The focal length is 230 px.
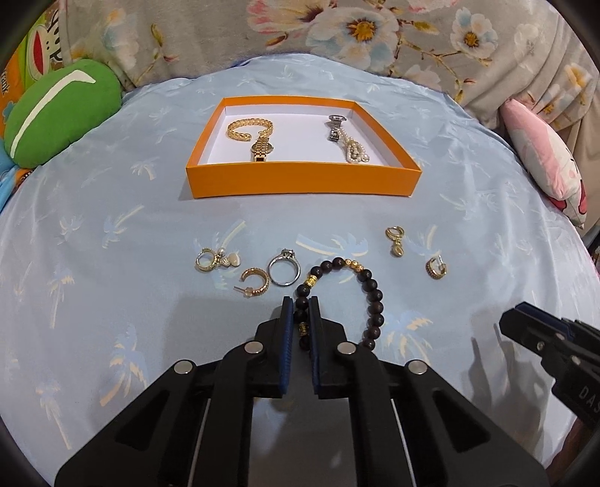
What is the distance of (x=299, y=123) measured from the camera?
0.296m

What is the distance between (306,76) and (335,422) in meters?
0.521

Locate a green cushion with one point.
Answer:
(56,112)

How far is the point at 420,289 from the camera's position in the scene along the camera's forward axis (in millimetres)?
146

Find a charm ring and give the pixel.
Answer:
(211, 259)

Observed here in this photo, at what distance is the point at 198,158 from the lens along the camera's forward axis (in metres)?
0.188

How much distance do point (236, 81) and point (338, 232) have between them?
0.424 m

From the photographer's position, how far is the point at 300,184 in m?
0.188

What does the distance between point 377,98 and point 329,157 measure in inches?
10.85

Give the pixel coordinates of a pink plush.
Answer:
(543, 157)

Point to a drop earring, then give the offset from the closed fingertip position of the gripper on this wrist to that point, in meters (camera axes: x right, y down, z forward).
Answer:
(395,239), offset (0.075, -0.037, 0.041)

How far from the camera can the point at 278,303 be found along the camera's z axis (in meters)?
0.133

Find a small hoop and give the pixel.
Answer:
(435, 267)

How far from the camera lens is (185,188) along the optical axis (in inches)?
7.51

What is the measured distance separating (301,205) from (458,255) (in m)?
0.145

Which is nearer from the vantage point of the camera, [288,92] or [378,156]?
[378,156]

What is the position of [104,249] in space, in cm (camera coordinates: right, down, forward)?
(-16.1, 0.5, 13.9)

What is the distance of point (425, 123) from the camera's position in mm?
359

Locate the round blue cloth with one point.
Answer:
(93,232)

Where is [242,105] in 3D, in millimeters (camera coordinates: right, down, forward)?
(-87, -208, 297)

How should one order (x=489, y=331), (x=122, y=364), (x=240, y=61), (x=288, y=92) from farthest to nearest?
(x=240, y=61)
(x=288, y=92)
(x=489, y=331)
(x=122, y=364)

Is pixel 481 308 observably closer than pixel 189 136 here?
Yes

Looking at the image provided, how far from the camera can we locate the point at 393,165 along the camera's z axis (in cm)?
23.4
